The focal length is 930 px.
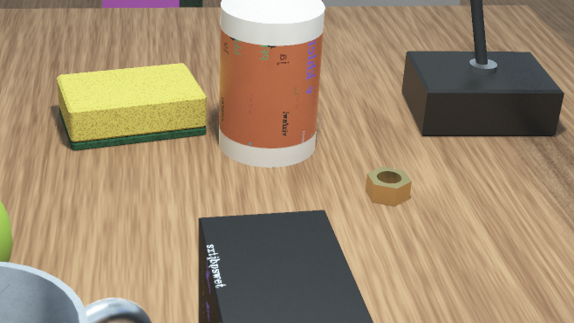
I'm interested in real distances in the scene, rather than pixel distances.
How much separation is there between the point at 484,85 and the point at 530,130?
5.1cm

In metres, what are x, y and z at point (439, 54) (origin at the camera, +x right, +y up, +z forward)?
(0.120, 0.084, 0.735)

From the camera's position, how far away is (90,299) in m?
0.50

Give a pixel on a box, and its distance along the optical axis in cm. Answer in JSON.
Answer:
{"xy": [285, 313], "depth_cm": 38.6}

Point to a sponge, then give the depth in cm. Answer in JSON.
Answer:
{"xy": [131, 106], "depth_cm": 64.7}

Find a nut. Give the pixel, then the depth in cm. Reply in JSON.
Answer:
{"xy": [388, 186], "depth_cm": 59.9}

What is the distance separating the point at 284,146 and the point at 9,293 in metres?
0.30

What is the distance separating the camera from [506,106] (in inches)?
26.99

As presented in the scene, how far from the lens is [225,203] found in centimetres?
59.6

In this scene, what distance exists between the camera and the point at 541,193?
627mm

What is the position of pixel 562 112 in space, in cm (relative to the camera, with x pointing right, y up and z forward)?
(21.8, 3.9, 74.2)

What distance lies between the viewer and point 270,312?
38.6 centimetres

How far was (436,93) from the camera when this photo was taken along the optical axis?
2.217 ft

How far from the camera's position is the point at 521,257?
559mm

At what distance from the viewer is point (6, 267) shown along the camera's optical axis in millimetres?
356
